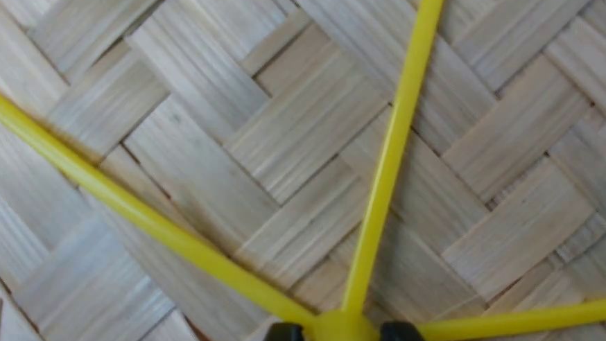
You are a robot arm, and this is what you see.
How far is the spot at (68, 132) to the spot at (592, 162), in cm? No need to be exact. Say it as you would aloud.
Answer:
eleven centimetres
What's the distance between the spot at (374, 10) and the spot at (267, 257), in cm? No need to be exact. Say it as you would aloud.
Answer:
five centimetres
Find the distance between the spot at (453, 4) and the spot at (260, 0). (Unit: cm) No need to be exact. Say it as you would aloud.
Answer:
four centimetres
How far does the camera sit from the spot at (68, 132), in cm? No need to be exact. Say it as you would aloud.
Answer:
fourteen centimetres
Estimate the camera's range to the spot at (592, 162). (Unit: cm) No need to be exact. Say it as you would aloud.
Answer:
thirteen centimetres
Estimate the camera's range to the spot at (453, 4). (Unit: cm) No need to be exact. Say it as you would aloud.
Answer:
thirteen centimetres
